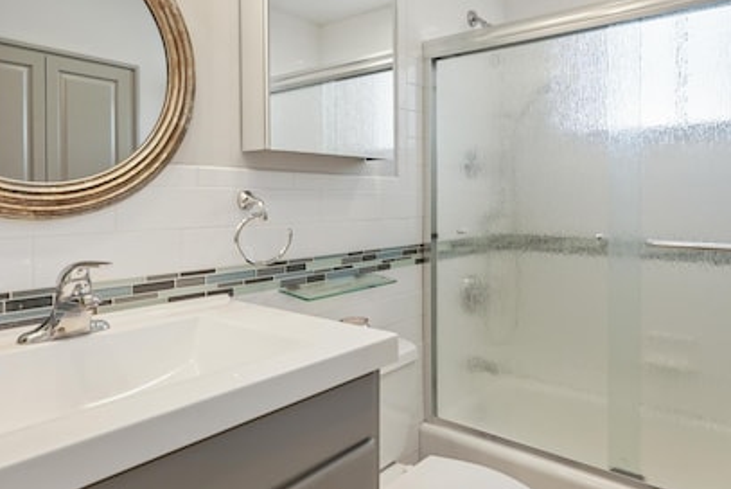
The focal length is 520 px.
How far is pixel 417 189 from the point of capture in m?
1.95

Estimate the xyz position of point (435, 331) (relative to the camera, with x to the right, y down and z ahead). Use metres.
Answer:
(0.28, 0.33, 2.02)

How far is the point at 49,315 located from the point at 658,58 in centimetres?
166

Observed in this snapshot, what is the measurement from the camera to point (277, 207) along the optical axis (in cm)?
143

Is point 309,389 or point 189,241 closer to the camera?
point 309,389

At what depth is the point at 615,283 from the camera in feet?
5.28

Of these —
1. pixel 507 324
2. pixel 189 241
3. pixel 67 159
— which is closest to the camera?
pixel 67 159

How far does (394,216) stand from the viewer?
1.84 m

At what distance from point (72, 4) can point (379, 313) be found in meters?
1.23

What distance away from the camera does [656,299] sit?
1539 millimetres

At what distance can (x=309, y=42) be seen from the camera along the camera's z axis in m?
1.40

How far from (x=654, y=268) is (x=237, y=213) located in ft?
4.05

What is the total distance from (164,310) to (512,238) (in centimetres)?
121

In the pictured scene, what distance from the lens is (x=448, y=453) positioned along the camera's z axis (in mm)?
1915

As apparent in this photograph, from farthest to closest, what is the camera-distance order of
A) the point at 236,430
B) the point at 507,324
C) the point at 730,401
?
the point at 507,324 > the point at 730,401 > the point at 236,430

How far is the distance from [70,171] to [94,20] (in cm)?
32

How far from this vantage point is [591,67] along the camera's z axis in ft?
5.18

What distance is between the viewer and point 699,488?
145 centimetres

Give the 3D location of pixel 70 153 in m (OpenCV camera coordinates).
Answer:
(-0.57, -0.18, 1.04)

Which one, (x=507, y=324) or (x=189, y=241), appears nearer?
(x=189, y=241)

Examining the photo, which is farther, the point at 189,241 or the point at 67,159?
the point at 189,241

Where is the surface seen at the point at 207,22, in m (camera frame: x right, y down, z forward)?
(-0.38, -0.54, 1.25)

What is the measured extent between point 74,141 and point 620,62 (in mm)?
1479
